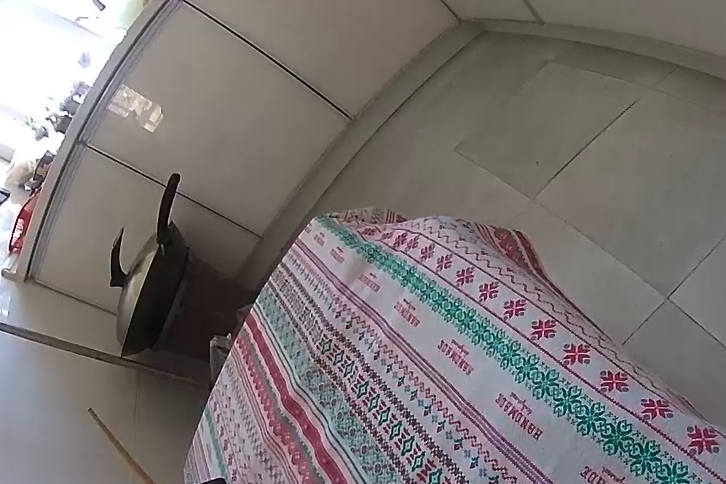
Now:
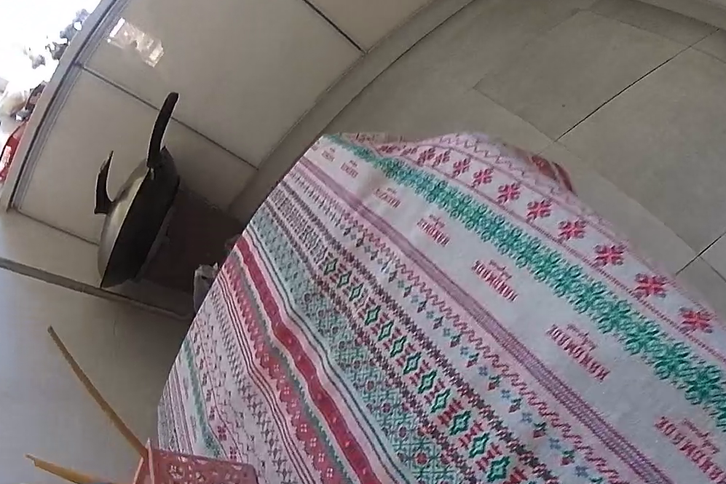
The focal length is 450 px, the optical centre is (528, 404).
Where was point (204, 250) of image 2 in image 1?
[218, 319]
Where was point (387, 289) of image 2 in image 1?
[373, 366]
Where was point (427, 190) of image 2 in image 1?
[401, 275]
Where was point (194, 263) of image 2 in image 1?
[209, 334]
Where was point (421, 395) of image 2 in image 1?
[404, 457]
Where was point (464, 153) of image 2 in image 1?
[429, 239]
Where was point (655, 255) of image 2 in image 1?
[627, 303]
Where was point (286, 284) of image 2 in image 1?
[291, 361]
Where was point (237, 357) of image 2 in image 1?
[253, 426]
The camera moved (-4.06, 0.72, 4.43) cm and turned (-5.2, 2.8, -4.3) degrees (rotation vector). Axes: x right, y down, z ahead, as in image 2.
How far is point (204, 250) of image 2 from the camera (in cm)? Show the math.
Same point in image 1: (218, 319)
Lens distortion: too large to triangulate
Depth: about 74.5 cm
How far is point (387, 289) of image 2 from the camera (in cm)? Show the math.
Same point in image 1: (373, 366)
Lens distortion: too large to triangulate
Depth: about 28.1 cm
